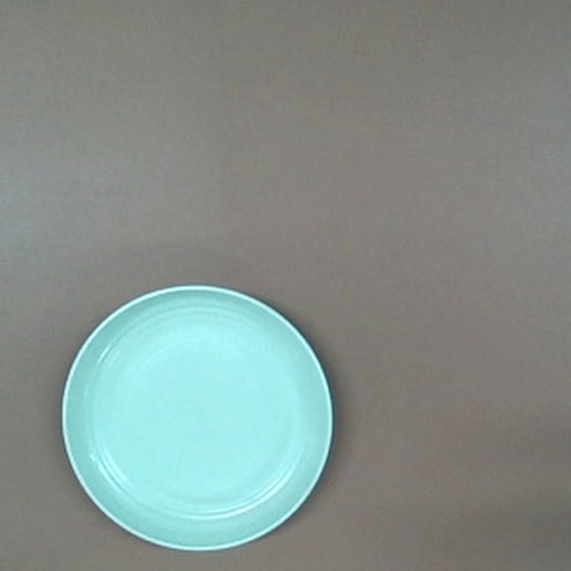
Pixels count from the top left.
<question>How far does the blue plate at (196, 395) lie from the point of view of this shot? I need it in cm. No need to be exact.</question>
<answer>approximately 56 cm</answer>
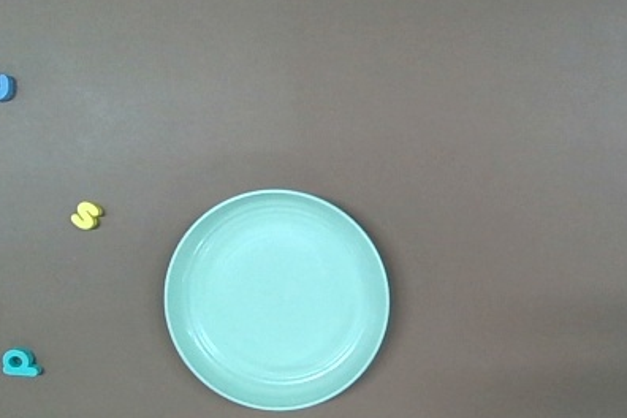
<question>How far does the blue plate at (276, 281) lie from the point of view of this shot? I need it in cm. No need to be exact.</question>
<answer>approximately 56 cm</answer>
